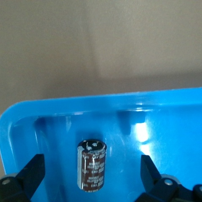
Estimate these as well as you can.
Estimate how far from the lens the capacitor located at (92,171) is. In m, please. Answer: 0.160 m, roughly.
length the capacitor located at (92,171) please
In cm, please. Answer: Maybe 5.3 cm.
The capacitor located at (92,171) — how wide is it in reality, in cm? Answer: My estimate is 2.8 cm.
